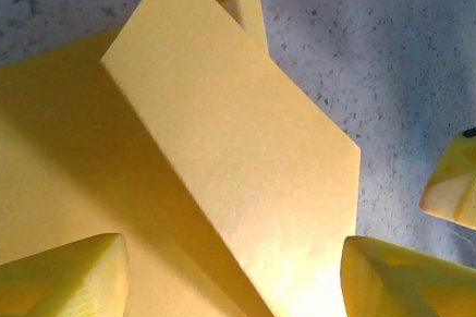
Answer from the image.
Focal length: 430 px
1. How far ahead of the fingertips, in the direction they point, is the paper @ column 43, row 162?
A: 0.9 cm
B: 1.9 cm
A
2. Should the hand be moved left or right to match up with the paper @ column 43, row 162?
A: left
B: right
A
